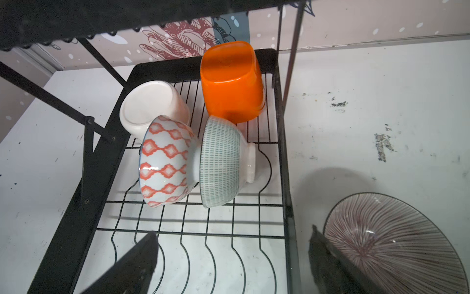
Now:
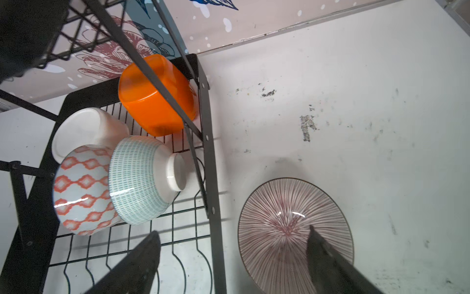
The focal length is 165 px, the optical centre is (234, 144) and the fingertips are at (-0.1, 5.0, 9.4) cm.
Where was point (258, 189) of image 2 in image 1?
[344, 200]
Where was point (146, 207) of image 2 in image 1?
[226, 191]
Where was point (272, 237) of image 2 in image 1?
[345, 254]
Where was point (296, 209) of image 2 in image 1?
[375, 230]
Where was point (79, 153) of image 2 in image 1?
[163, 121]
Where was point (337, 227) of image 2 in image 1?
[440, 261]
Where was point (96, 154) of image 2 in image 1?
[178, 126]
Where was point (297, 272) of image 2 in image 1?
out of view
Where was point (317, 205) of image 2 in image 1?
[409, 231]
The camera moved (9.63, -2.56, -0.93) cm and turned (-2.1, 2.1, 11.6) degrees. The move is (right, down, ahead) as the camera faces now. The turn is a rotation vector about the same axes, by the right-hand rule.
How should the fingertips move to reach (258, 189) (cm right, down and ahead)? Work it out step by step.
In image 1: (344, 200)
Lens distortion: small
Without the rotation = (344, 200) rotated by (2.1, -2.1, -11.6) degrees = (343, 170)
Shift in x = 343 - 258 = 85 px
Pixels from centre = 343 - 234 = 109 px
Depth = (focal length × move right - pixels from centre × move ahead) / shift = (165 × 9.63 - 109 × (-0.93)) / 85 = (1588.95 - (-101.37)) / 85 = 1690.32 / 85 = 19.9 cm
Right of the camera ≈ 2.9 cm
Down from the camera ≈ 5.1 cm
From the fingertips = (right, down, depth) - fingertips = (2.9, 5.1, 19.9) - (-0.1, 5.0, 9.4) = (3.0, 0.1, 10.5) cm
If I closed now, would that point be between the fingertips? no
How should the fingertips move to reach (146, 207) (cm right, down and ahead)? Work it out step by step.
In image 1: (226, 191)
Lens distortion: small
Without the rotation = (226, 191) rotated by (2.1, -2.1, -11.6) degrees = (229, 186)
Shift in x = 229 - 146 = 83 px
Pixels from centre = 229 - 234 = -5 px
Depth = (focal length × move right - pixels from centre × move ahead) / shift = (165 × 9.63 - (-5) × (-0.93)) / 83 = (1588.95 - 4.65) / 83 = 1584.3 / 83 = 19.1 cm
Right of the camera ≈ -10.2 cm
Down from the camera ≈ 6.8 cm
From the fingertips = (right, down, depth) - fingertips = (-10.2, 6.8, 19.1) - (-0.1, 5.0, 9.4) = (-10.1, 1.8, 9.7) cm
If I closed now, would that point be between the fingertips? no
